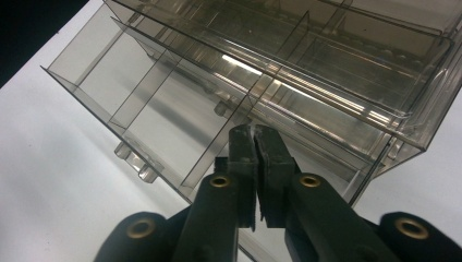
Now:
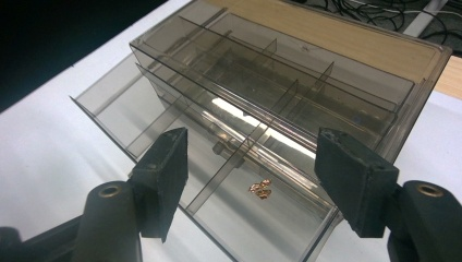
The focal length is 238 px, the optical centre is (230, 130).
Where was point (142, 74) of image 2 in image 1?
[123, 31]
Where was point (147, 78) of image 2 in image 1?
[130, 35]
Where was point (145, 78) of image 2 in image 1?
[128, 35]
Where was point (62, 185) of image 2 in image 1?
[66, 161]
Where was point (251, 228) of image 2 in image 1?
hidden
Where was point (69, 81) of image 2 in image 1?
[57, 50]
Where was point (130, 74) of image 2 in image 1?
[108, 32]
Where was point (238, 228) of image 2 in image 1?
hidden
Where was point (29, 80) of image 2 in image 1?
[17, 53]
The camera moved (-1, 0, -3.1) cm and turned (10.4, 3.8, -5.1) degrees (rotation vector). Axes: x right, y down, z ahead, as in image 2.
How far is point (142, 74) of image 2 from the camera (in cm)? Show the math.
In image 1: (123, 31)
Lens distortion: small
Corrected for the turn = (123, 31) rotated by (-10.4, -3.8, 5.1) degrees = (118, 67)
Parallax in x = 118 - 142 = -24 px
Pixels from centre = 118 - 230 = -112 px
Depth = (focal length · move right - pixels from centre · move ahead) / parallax = (238 · (-1) - (-112) · (-3.1)) / (-24) = (-238 - 347.2) / (-24) = -585.2 / (-24) = 24.4 cm
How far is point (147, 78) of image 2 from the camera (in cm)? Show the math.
In image 1: (130, 35)
Lens distortion: small
Corrected for the turn = (130, 35) rotated by (-10.4, -3.8, 5.1) degrees = (124, 71)
Parallax in x = 124 - 147 = -23 px
Pixels from centre = 124 - 230 = -106 px
Depth = (focal length · move right - pixels from centre · move ahead) / parallax = (238 · (-1) - (-106) · (-3.1)) / (-23) = (-238 - 328.6) / (-23) = -566.6 / (-23) = 24.6 cm
